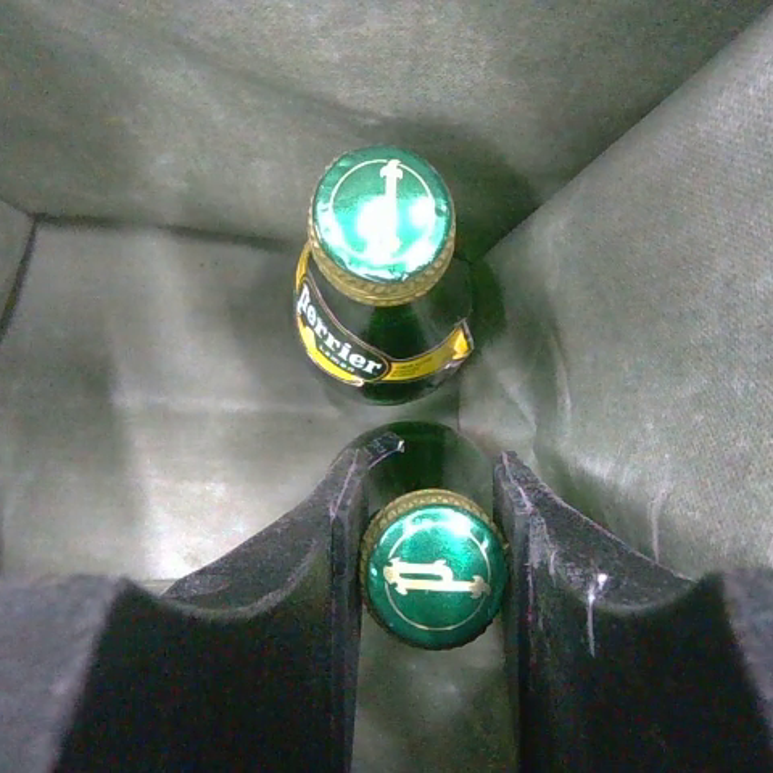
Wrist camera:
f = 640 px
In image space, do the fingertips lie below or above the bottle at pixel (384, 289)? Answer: The fingertips appear below the bottle at pixel (384, 289) in the photo.
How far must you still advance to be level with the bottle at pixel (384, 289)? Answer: About 7 millimeters along the axis.
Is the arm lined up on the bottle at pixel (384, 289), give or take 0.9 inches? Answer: Nope
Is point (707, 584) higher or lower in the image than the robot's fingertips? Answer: Point (707, 584) is lower in the image.
